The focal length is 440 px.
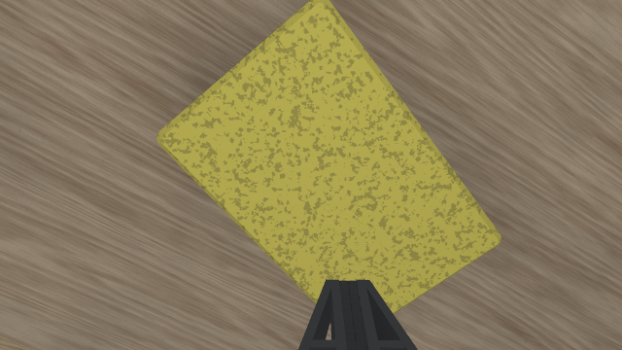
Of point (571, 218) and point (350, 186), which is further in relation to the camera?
point (571, 218)

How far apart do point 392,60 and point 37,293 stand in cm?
18.4

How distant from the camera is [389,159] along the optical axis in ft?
0.491

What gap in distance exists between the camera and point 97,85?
165 mm

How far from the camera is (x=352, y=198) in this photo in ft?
0.506

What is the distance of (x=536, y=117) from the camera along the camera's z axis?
0.574 ft

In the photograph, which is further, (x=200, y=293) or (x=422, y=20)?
(x=200, y=293)

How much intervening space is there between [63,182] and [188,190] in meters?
0.050

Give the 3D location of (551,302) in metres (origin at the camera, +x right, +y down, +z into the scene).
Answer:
(0.114, 0.061, 0.208)

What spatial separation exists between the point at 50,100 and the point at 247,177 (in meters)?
0.084

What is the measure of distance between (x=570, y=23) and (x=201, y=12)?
0.137 m

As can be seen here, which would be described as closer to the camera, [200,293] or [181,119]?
[181,119]

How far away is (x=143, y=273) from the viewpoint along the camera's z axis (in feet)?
0.638

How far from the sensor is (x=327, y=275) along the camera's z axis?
0.165m

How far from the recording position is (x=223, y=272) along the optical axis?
0.642ft

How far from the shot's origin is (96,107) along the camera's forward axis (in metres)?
0.168

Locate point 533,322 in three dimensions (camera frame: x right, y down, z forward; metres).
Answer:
(0.108, 0.071, 0.211)
